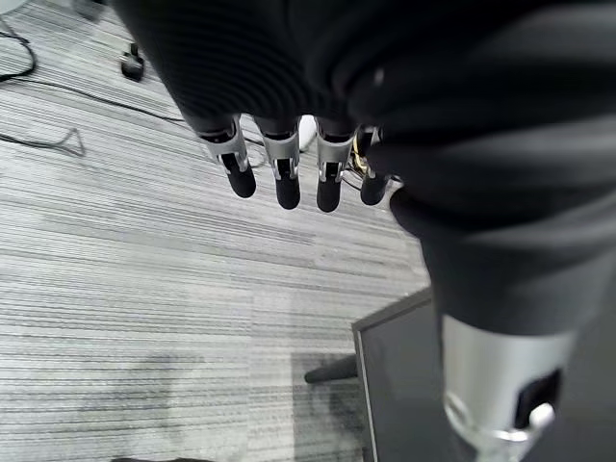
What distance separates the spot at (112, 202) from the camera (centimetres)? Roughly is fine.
59 centimetres.
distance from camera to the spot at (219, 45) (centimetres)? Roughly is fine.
6 centimetres.
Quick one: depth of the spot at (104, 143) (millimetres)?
639 millimetres.
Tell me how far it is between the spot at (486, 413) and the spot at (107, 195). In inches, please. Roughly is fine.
28 inches.
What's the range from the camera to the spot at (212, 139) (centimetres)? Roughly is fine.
11 centimetres.
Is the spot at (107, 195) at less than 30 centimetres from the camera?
No.
